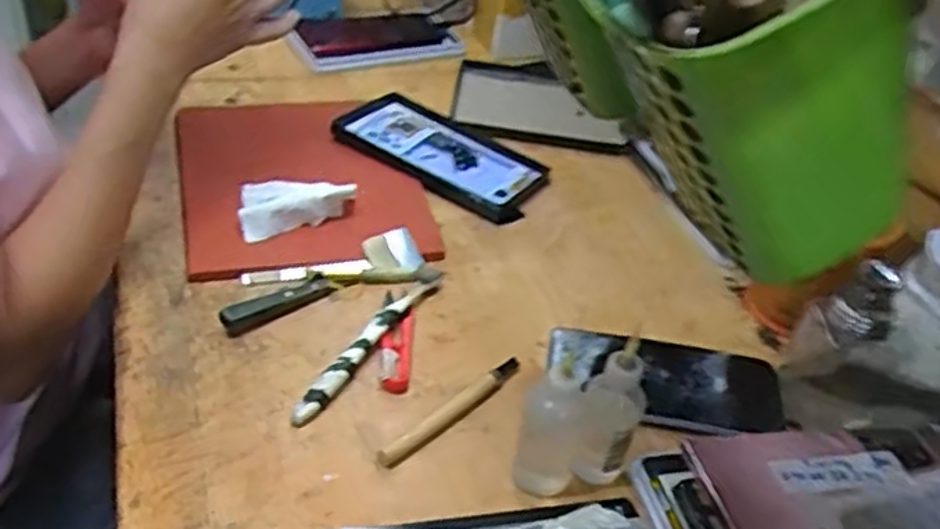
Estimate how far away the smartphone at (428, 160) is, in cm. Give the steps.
Opposite edges: (333, 120), (522, 213)
Actual size parallel to the image plane: about 19.7 cm
Size in the image = sqrt((522 - 333)^2 + (213 - 120)^2) = 211 px
Focal length: about 880 px
Distance = focal length * actual size / size in the image = 880 * 19.7 / 211 = 82.2 cm
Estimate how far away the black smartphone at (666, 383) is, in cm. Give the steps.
Opposite edges: (547, 365), (782, 403)
Actual size parallel to the image plane: about 16.1 cm
Size in the image = sqrt((782 - 547)^2 + (403 - 365)^2) = 238 px
Distance = focal length * actual size / size in the image = 880 * 16.1 / 238 = 59.5 cm
